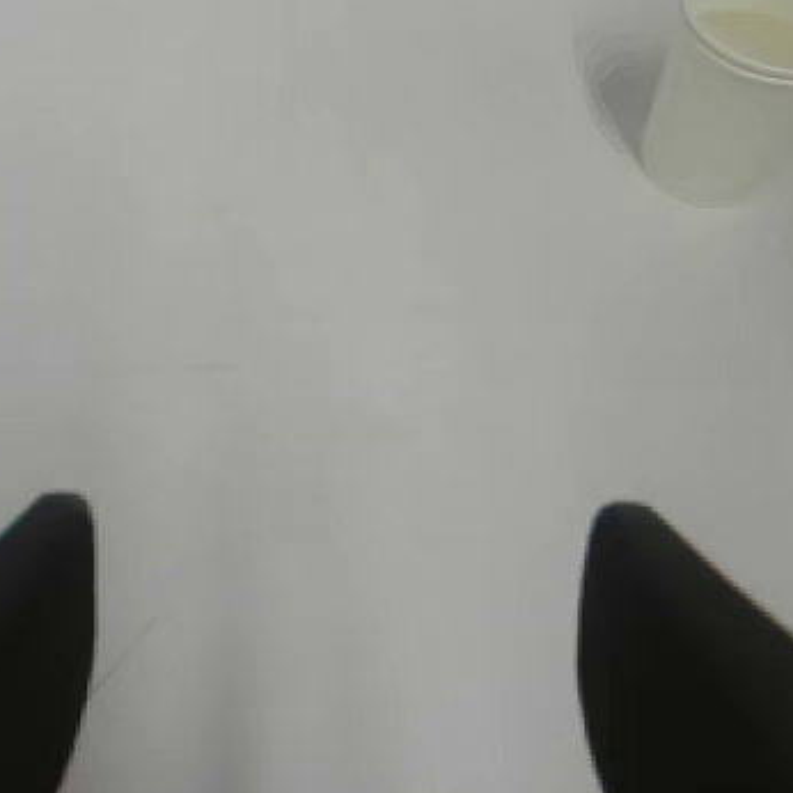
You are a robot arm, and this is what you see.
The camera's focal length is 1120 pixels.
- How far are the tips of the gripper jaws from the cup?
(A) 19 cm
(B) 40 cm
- B
